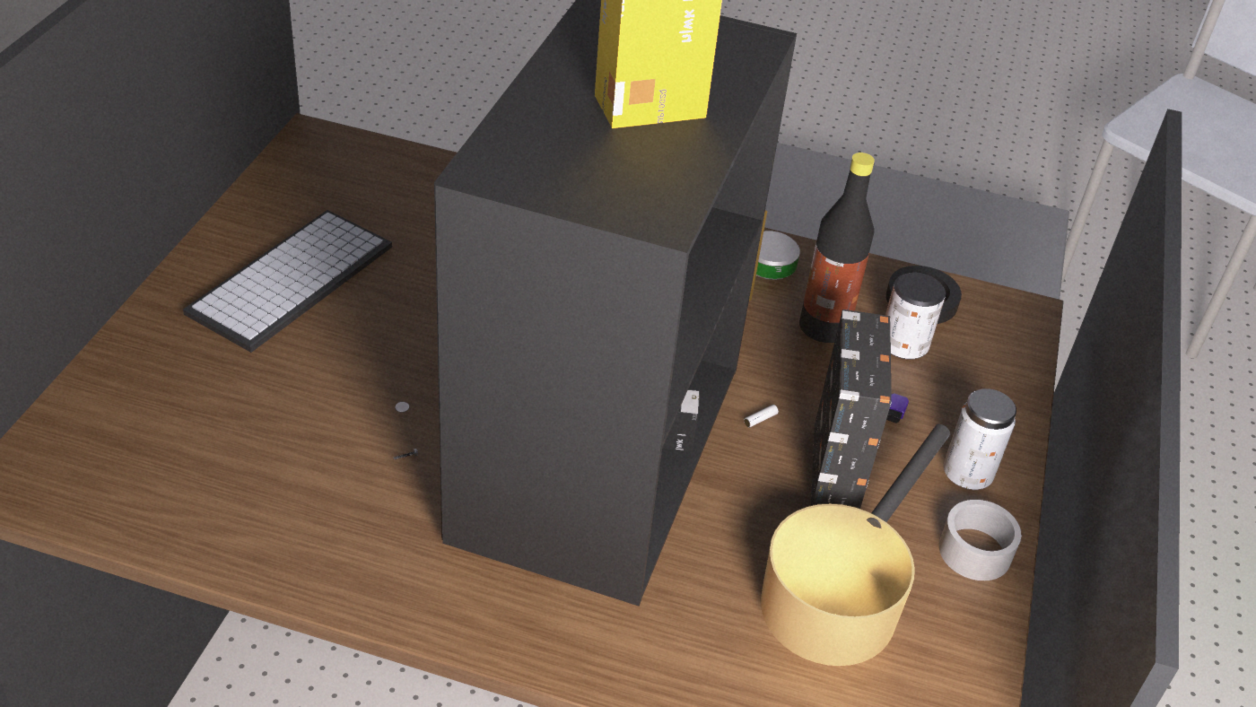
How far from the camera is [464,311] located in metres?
1.444

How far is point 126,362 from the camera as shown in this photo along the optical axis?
190.1 centimetres

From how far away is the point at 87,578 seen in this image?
208.9 centimetres

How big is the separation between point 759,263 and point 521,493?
2.242ft

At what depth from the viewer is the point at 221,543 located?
1.687 meters

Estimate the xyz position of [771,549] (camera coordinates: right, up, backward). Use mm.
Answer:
(169, -229, -1624)

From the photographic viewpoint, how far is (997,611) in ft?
5.586

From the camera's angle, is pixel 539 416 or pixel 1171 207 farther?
pixel 1171 207

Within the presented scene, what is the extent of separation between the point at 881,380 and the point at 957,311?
0.497m

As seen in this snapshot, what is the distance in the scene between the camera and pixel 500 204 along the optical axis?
133.5 cm

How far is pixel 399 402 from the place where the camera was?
188.3cm

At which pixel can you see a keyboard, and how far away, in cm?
(287,280), 202.7 cm

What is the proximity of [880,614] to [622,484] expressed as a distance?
32.9cm

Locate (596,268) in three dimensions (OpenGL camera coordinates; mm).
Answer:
(-31, 82, -1348)

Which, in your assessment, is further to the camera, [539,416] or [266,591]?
[266,591]

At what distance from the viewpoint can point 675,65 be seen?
1.413 m

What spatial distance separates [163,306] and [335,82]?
215.6 cm

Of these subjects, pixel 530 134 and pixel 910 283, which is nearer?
pixel 530 134
